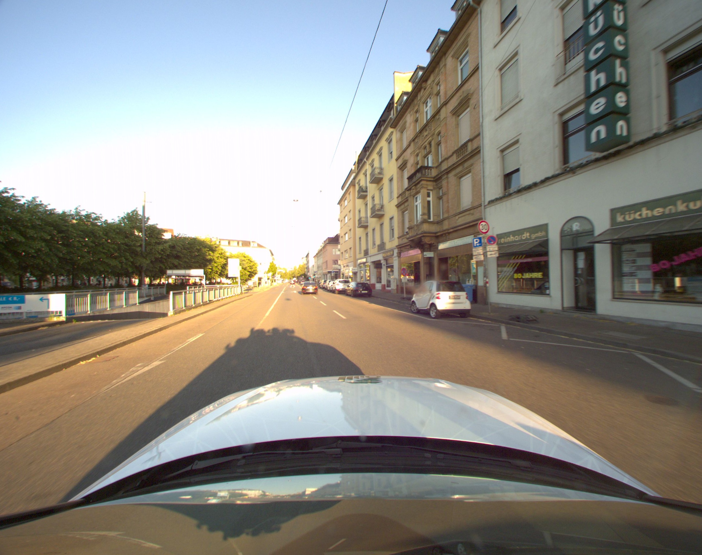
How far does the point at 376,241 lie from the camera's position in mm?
31346

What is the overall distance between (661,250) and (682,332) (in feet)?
31.1

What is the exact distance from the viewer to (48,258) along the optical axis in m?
17.7

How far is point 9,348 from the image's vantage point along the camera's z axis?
6939 mm

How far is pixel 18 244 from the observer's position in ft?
53.7

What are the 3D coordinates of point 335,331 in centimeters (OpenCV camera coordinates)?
(-61, 166, 795)

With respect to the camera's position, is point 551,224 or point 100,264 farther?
point 100,264

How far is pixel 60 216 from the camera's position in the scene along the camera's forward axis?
18728 millimetres

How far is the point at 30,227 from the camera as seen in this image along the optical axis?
16.8 m

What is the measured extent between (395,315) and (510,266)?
21.2 ft

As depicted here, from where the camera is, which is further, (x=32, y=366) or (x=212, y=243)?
(x=212, y=243)

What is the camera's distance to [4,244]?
1576 cm

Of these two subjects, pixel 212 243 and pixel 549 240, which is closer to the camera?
pixel 549 240

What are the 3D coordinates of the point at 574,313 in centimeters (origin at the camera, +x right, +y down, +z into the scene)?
(790, 133, 951)

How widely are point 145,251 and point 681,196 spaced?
1436 inches

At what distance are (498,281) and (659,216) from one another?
240 inches

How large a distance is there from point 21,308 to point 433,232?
67.5ft

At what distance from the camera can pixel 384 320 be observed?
9897 millimetres

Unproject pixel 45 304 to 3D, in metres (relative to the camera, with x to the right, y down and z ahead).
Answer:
(-12.79, 1.16, 10.82)

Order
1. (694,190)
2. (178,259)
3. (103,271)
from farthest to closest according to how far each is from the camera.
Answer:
(178,259) → (103,271) → (694,190)

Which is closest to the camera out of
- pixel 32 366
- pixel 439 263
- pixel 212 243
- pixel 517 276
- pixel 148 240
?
pixel 32 366

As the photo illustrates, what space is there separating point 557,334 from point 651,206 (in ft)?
14.6

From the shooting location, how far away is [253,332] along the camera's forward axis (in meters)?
8.16
